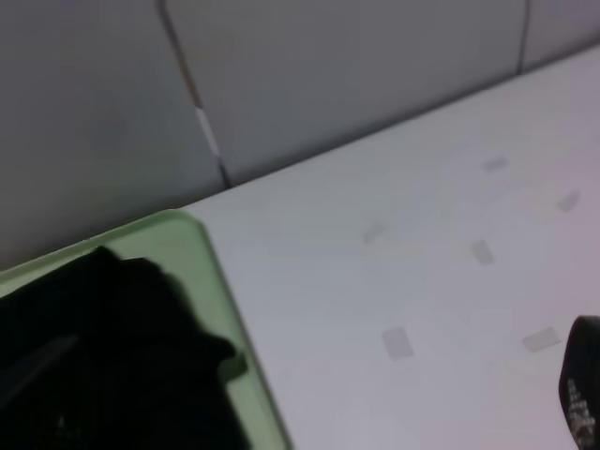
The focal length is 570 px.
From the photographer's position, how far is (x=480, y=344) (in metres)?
0.482

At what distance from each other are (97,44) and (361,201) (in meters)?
0.297

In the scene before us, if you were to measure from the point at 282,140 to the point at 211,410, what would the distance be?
318mm

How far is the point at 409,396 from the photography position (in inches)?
18.30

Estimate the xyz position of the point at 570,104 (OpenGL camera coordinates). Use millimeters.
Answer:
(308, 133, -654)

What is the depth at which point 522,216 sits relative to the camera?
1.842 ft

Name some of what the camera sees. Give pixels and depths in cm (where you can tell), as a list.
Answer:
- tray (211,272): 57.8 cm
- shirt (103,366)

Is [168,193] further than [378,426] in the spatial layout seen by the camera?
Yes

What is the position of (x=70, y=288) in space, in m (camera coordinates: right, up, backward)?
(-0.203, -0.059, -0.512)

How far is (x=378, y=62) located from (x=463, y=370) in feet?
1.102

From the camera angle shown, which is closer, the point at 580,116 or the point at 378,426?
the point at 378,426

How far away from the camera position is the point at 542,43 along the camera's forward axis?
2.232 feet

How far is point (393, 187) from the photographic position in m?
0.616

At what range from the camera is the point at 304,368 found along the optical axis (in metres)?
0.496

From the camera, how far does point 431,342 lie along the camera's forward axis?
19.32 inches

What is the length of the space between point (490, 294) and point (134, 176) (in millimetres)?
387

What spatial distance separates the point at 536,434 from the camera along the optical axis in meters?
0.428
